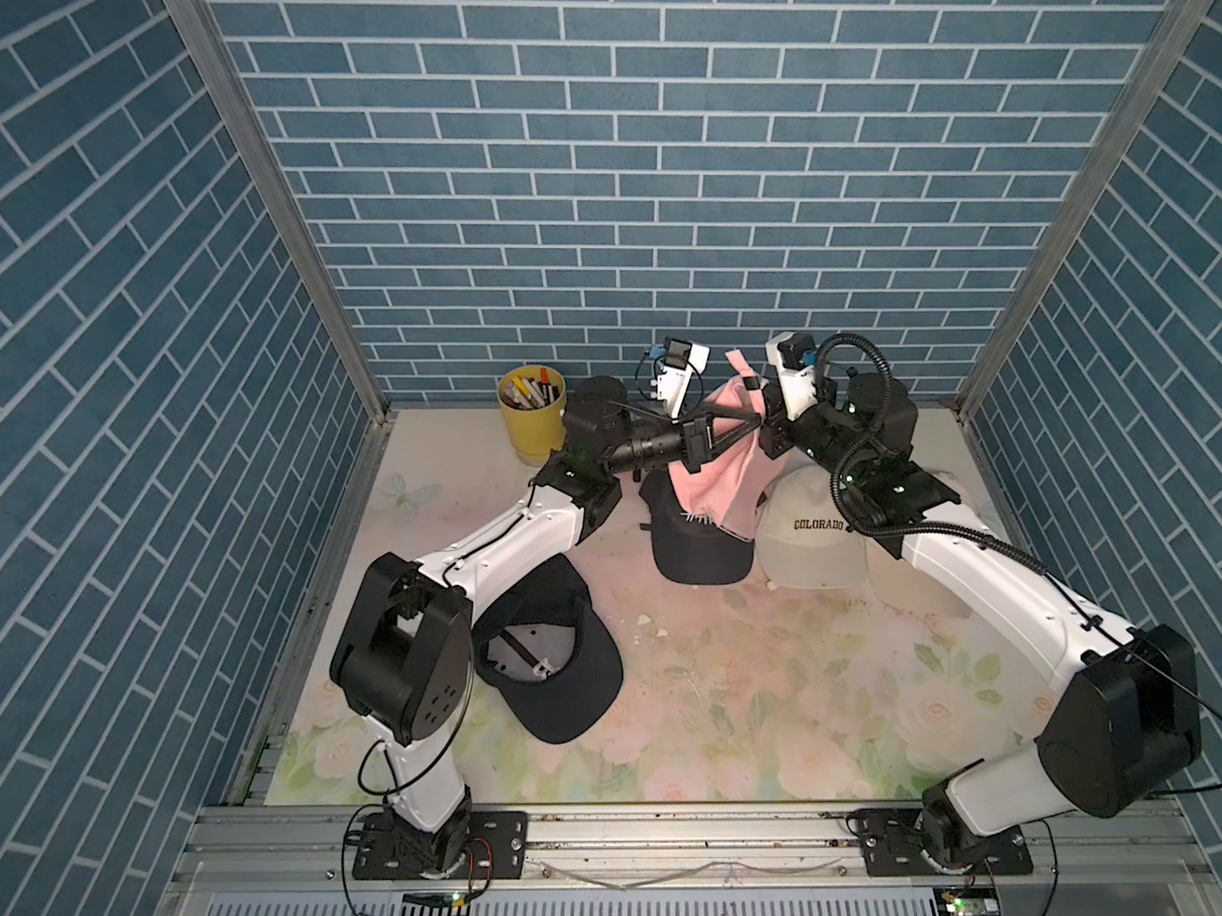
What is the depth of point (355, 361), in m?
1.156
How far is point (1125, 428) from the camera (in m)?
0.863
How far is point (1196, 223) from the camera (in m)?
0.753
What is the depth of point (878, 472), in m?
0.621
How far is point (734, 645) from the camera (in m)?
0.919
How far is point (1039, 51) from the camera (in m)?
0.794
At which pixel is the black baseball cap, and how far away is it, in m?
(542, 639), 0.916 m
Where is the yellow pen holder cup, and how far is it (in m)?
(530, 416), 1.048 m
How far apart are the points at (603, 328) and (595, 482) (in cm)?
54.4
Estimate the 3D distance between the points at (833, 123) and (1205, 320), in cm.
52.1
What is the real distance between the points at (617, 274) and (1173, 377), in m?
0.792
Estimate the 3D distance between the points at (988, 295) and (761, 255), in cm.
41.4
